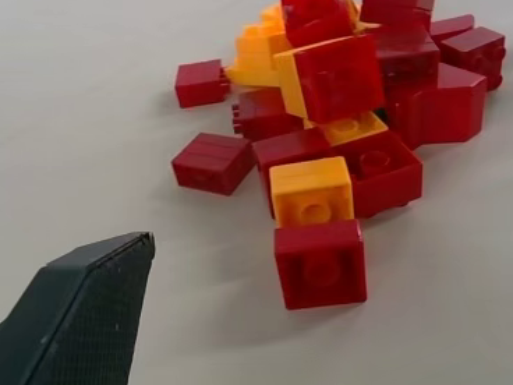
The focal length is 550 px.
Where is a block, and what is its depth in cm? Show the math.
Pixel: (321, 261)
Edge pixels: (277, 269), (365, 260)
Apparent span = √((365 − 277)² + (269 − 260)²) = 88 px
Real span ≈ 2.9 cm
Depth = focal length × real span / apparent span = 550 × 2.9 / 88 = 18.1 cm
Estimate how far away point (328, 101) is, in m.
0.226
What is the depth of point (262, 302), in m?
0.192
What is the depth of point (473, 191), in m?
0.223
